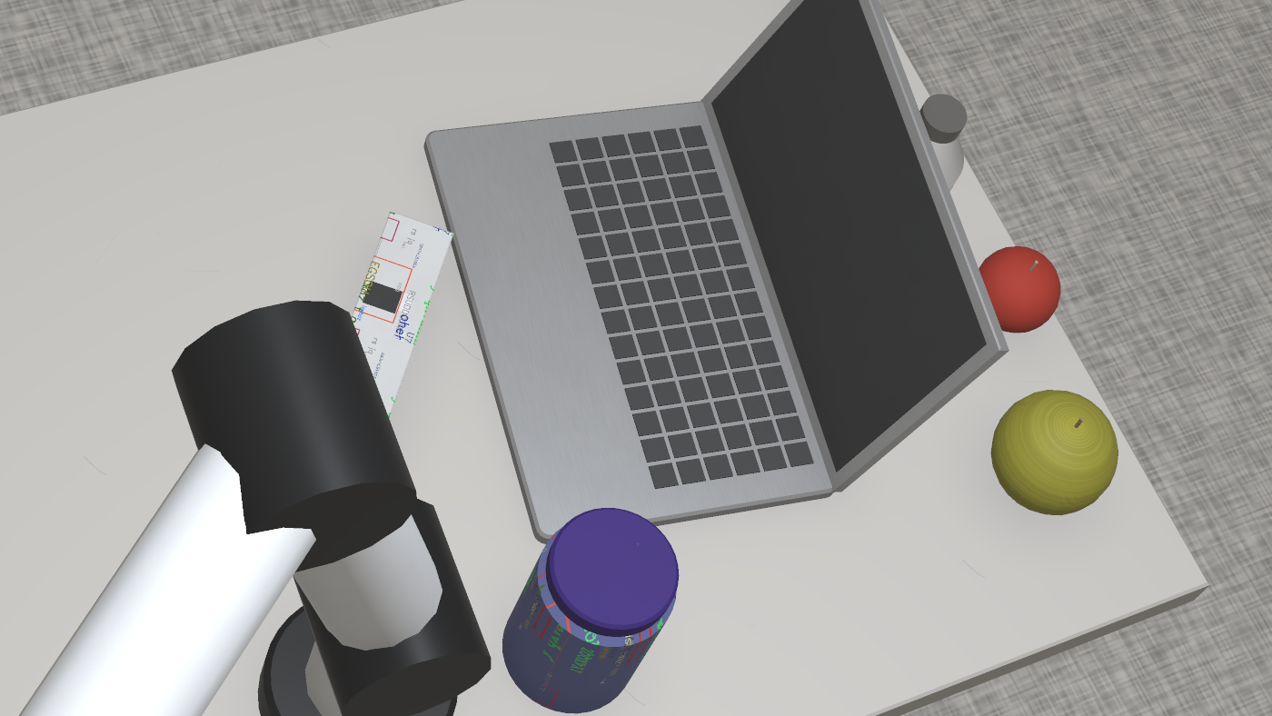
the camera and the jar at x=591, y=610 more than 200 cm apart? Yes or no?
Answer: No
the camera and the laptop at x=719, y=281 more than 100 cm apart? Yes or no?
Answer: Yes
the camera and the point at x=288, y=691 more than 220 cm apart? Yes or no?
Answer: No
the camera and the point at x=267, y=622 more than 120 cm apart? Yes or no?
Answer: Yes
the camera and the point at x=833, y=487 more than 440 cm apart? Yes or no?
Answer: No
